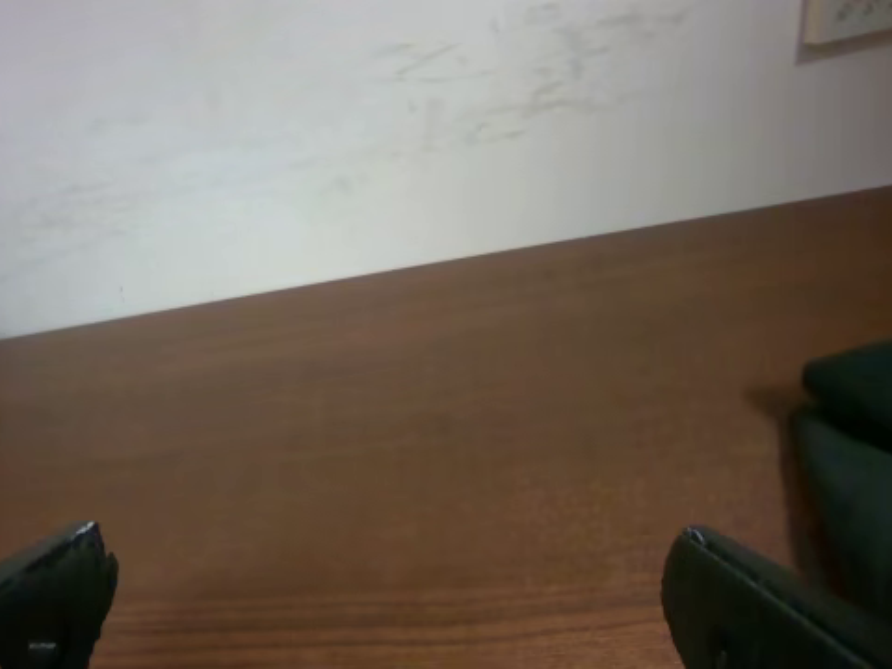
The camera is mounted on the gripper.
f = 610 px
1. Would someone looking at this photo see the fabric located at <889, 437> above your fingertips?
yes
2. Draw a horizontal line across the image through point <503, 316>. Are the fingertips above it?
no
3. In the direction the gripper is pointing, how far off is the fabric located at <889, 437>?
~16.4 cm
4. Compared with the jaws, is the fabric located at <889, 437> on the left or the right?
right
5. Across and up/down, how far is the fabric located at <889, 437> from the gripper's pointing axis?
right by 23.4 cm, down by 9.0 cm
